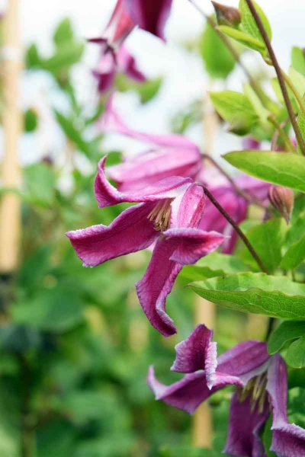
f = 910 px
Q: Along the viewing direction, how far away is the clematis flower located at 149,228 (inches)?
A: About 10.3in
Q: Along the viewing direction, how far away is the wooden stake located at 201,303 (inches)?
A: About 21.3in
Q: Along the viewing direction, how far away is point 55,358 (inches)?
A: About 22.3in
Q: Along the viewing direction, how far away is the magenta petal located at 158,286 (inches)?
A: About 9.9in
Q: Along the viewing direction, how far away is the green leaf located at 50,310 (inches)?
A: About 19.4in
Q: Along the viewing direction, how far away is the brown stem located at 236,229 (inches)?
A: About 10.4in
